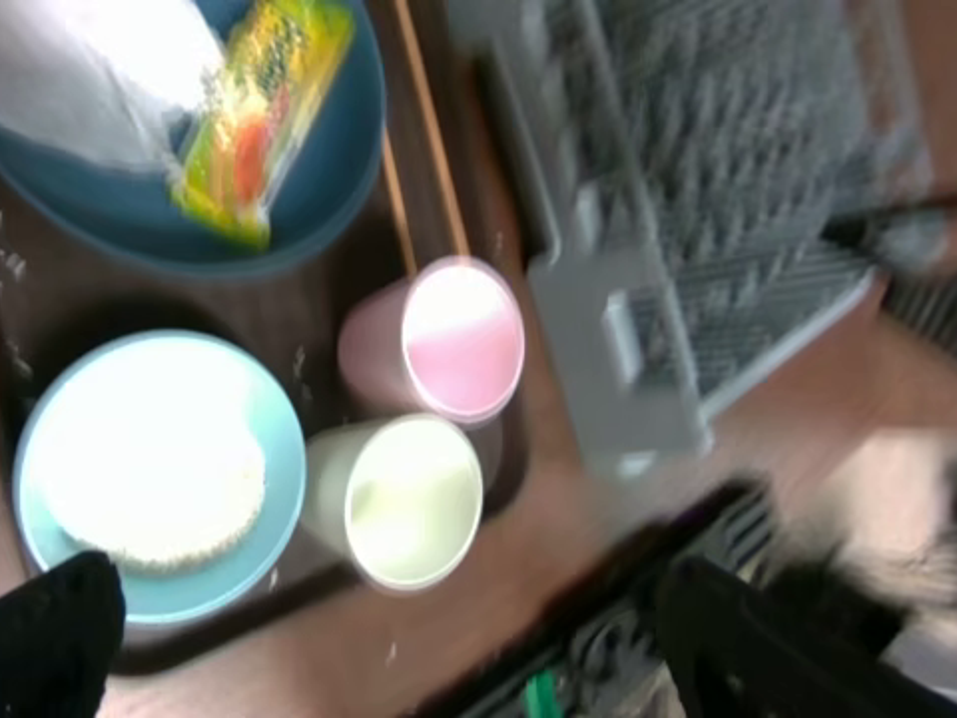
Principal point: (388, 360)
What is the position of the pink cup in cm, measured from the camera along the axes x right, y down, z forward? 2.4, -0.6, 36.5
